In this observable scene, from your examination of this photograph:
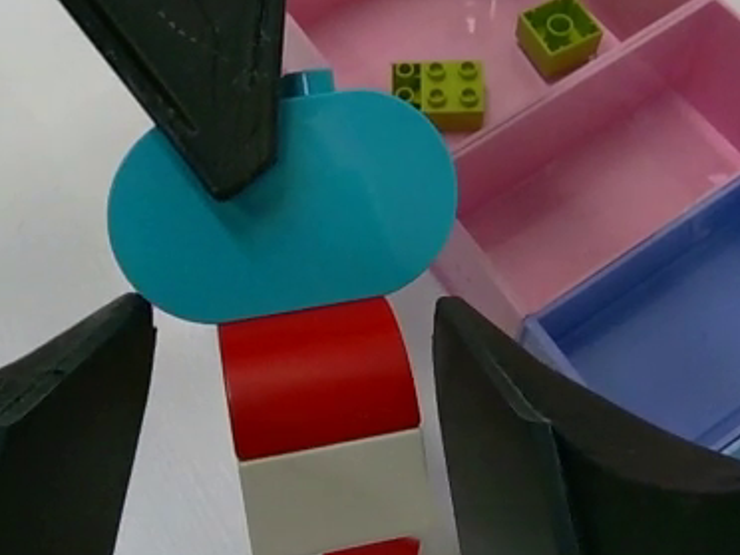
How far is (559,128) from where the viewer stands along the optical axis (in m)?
0.37

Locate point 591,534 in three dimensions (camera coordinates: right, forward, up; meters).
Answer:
(0.017, 0.065, -0.020)

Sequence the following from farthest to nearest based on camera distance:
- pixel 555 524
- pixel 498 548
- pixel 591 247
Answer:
pixel 591 247 → pixel 498 548 → pixel 555 524

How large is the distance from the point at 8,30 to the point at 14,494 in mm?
449

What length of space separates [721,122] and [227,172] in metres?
0.34

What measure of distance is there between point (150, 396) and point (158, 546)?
67 mm

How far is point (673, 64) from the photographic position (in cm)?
38.3

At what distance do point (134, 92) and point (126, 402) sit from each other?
5.2 cm

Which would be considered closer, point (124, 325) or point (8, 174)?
point (124, 325)

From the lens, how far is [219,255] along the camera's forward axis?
0.447 feet

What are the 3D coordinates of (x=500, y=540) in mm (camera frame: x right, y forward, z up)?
(15, 96, -31)

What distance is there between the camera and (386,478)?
0.13 m

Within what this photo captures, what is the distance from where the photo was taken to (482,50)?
42.8 centimetres

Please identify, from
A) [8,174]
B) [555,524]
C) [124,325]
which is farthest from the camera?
[8,174]

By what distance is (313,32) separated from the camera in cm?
43.8

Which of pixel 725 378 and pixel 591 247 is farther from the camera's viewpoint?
pixel 591 247

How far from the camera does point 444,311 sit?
137mm

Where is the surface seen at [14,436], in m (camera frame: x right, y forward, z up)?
(-0.039, 0.084, -0.017)

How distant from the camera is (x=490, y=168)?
36.0 cm

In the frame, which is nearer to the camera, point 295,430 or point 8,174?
point 295,430

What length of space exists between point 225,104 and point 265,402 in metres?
0.05

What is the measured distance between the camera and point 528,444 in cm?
8.3

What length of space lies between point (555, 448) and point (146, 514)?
1.015ft
